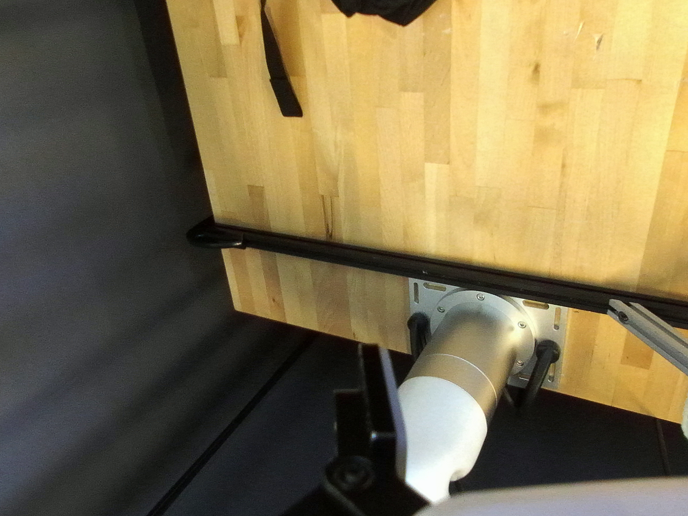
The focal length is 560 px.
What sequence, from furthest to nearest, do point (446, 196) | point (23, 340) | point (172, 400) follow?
point (172, 400), point (23, 340), point (446, 196)

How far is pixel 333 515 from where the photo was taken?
3.79 inches

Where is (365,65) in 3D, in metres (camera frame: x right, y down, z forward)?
(0.024, -0.218, 0.639)

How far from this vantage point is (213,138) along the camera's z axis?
2.702 feet

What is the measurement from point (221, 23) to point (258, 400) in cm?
85.9

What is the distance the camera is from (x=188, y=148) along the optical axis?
1075 millimetres

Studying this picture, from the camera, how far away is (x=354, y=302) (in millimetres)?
840

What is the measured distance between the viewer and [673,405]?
65.3 cm

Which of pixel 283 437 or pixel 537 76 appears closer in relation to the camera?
pixel 537 76

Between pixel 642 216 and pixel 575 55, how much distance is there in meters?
0.17

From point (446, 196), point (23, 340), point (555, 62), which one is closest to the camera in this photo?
point (555, 62)

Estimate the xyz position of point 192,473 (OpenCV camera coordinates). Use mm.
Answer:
(-313, 445, 1129)

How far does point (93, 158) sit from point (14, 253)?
197 millimetres

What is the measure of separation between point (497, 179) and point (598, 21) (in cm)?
18.3

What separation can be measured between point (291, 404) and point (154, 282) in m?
0.45

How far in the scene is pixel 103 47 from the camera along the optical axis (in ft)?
2.94

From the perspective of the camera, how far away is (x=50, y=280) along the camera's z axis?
0.86m

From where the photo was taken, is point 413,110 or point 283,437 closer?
point 413,110

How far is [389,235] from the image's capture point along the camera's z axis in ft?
2.44

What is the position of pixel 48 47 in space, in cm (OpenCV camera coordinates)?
(-43.3, -30.8, 82.2)

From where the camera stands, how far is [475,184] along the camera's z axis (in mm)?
642

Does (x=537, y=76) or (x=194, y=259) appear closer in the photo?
(x=537, y=76)

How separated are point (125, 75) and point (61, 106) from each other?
5.25 inches
